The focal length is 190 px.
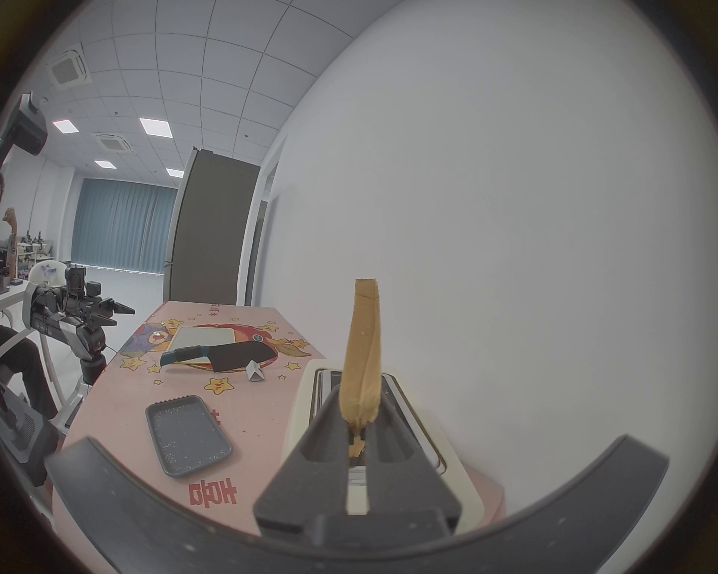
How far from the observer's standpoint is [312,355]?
1.937ft

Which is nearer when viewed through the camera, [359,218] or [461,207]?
[461,207]

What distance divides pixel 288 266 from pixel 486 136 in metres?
0.916

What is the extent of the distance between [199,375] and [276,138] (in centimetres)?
312.8

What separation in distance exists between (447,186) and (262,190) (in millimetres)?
3378

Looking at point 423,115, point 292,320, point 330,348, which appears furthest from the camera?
point 292,320

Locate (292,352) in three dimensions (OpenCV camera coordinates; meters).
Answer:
(-0.210, 0.210, 0.583)

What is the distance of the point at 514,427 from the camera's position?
7.43 inches

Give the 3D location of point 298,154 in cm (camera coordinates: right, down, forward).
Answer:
(-42.0, -91.7, 115.2)

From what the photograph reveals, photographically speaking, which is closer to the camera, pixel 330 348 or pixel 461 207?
pixel 461 207

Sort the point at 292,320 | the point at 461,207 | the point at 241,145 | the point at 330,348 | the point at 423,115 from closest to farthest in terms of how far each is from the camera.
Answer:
the point at 461,207, the point at 423,115, the point at 330,348, the point at 292,320, the point at 241,145

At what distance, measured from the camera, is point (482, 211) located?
0.271 m

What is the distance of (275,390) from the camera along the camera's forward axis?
0.373 metres

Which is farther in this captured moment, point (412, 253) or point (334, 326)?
point (334, 326)

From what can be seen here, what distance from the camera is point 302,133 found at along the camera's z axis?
1.179 m

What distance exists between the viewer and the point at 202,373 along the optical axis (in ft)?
1.151

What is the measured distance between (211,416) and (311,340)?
450 millimetres

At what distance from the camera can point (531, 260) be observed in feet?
0.686

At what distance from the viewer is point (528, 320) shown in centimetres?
20.4

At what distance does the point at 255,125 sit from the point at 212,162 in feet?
6.298

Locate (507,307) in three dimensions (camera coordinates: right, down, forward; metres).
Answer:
(0.208, 0.030, 0.231)

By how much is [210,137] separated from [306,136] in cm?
271.1

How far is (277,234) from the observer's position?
1.210 meters
